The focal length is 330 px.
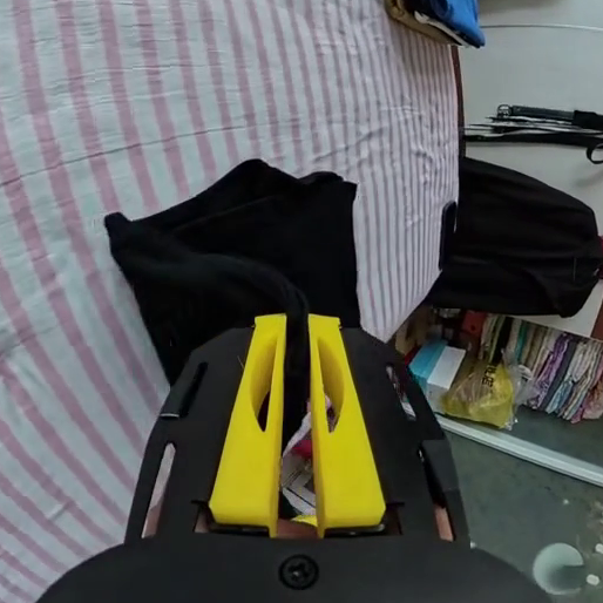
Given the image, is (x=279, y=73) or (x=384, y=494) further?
(x=279, y=73)

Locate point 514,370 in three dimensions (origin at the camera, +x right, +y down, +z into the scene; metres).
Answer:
(1.373, 0.425, 1.852)

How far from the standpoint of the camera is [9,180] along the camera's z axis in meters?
0.191

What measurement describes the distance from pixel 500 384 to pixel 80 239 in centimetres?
219.1

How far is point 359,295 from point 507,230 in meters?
1.161

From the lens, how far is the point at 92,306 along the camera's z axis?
10.70 inches

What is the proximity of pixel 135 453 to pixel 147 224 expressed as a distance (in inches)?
10.42

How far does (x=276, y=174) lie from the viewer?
1.263 ft

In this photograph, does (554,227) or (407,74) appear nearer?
(407,74)

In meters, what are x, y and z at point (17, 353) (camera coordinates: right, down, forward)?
(-0.252, 0.044, 0.224)

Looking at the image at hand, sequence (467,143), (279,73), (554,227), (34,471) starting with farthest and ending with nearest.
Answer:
(467,143) → (554,227) → (279,73) → (34,471)

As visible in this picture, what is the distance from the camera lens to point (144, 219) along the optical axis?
0.950 feet

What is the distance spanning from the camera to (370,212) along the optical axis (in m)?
0.606

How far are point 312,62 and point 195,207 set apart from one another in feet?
0.971

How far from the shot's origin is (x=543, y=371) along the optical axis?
1.783 metres

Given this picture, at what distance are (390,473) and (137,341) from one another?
12.36 inches

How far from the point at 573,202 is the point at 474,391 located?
1.233m

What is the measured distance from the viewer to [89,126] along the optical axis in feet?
0.757

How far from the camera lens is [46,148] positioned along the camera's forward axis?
0.679ft

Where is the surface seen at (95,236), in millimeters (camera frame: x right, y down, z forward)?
(-186, -61, 262)

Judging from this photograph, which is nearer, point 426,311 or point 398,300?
point 398,300

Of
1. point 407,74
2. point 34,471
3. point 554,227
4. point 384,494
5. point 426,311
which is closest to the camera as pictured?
point 384,494

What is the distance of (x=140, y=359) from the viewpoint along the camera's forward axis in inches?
12.73
